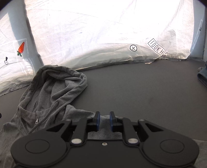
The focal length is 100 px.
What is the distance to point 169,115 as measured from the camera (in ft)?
0.603

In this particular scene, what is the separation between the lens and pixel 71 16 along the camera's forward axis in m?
0.219

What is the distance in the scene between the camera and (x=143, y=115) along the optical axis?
19.6 cm

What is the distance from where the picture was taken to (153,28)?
0.290 meters

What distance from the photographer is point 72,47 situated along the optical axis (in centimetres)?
30.0

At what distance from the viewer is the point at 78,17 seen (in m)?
0.225

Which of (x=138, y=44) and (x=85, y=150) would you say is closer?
(x=85, y=150)

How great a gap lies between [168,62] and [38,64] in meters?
0.543

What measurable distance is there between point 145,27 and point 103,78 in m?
0.257

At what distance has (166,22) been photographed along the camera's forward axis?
10.39 inches

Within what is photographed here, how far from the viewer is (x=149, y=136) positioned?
0.186 feet

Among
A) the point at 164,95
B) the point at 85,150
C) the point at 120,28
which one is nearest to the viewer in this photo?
the point at 85,150

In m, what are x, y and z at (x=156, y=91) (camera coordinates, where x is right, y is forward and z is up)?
(0.141, 0.242, -0.005)

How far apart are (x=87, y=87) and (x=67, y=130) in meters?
0.218

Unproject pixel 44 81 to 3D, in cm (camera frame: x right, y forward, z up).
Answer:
(-22.6, 30.7, 2.9)

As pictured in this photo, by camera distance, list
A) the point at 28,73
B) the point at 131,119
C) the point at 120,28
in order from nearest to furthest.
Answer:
the point at 131,119 → the point at 120,28 → the point at 28,73

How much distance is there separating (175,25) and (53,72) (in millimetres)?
535

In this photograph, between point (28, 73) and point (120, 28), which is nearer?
point (120, 28)

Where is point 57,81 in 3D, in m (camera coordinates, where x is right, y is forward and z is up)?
(-0.167, 0.306, 0.029)

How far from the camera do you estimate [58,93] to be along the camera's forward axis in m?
0.238

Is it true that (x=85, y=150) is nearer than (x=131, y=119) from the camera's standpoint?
Yes

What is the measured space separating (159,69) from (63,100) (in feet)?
1.073

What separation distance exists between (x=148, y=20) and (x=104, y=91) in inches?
12.31
